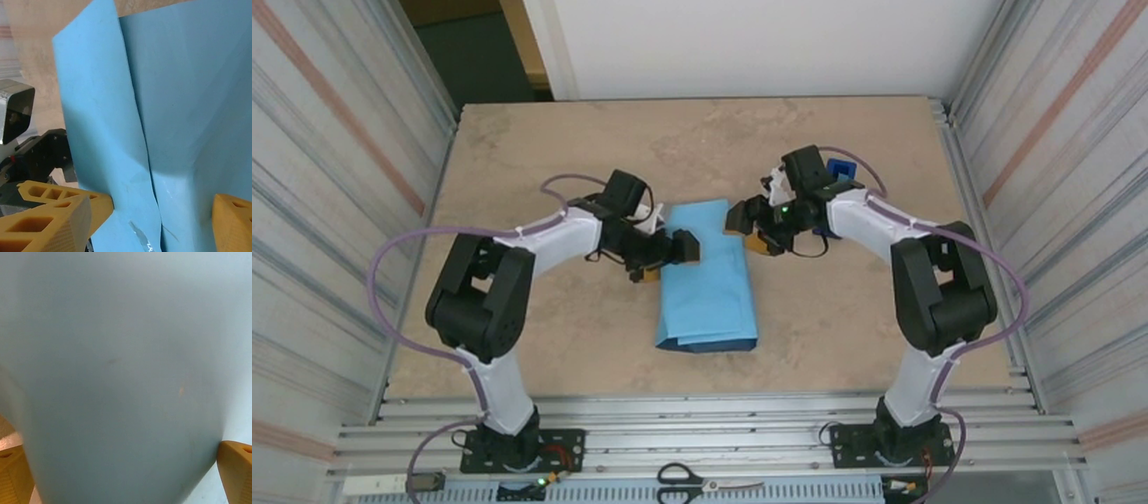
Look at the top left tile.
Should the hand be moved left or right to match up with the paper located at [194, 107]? right
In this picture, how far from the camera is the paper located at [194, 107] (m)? 0.09 m
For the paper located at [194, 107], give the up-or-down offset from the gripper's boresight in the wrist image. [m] up 0.04 m
